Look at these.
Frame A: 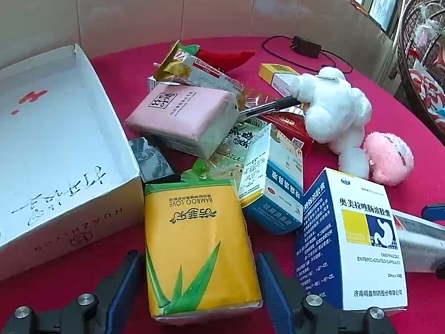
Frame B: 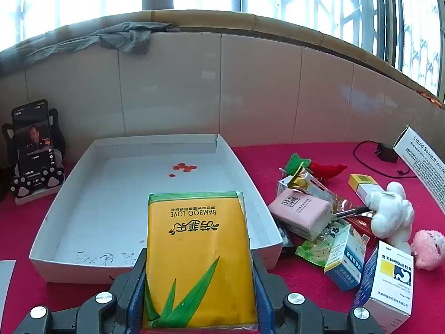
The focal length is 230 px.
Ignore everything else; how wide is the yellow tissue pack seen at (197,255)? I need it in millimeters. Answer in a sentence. The yellow tissue pack seen at (197,255) is approximately 46 mm in width.
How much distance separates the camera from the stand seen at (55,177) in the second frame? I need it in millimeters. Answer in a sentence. Relative to the camera, the stand seen at (55,177) in the second frame sits at a depth of 326 mm.
